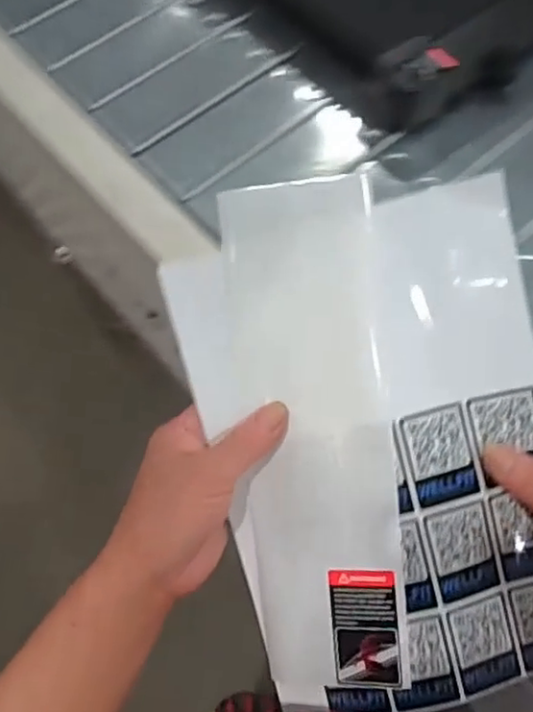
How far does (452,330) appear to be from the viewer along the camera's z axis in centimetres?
32.3

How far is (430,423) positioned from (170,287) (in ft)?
0.495

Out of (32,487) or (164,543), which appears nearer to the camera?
(164,543)

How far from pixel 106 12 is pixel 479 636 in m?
1.009

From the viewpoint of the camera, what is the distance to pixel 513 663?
13.24 inches

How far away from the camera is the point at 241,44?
0.911 meters

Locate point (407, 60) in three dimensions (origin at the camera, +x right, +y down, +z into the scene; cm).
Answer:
(16.5, -34.6, 75.0)

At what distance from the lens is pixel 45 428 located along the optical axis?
1943mm

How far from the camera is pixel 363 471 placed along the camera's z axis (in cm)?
32.8

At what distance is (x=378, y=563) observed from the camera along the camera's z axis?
0.326m

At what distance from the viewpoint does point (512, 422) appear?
0.325 metres

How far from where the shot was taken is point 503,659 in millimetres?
336

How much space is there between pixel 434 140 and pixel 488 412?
579mm

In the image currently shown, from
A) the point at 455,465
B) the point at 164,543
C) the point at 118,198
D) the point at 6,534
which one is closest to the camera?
the point at 164,543

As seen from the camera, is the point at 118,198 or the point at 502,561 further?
the point at 118,198

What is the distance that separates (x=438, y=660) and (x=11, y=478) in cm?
186.0

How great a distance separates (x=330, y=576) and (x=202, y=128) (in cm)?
66.4

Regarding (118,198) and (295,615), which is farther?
(118,198)

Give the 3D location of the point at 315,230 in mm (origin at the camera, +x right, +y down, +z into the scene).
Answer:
(25, -65, 326)

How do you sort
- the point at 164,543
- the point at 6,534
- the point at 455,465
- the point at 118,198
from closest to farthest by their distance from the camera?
the point at 164,543
the point at 455,465
the point at 118,198
the point at 6,534

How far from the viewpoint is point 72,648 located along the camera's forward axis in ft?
0.956

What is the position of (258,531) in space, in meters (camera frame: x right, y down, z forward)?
(-0.004, 0.096, 0.341)

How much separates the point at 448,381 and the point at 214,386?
0.122m
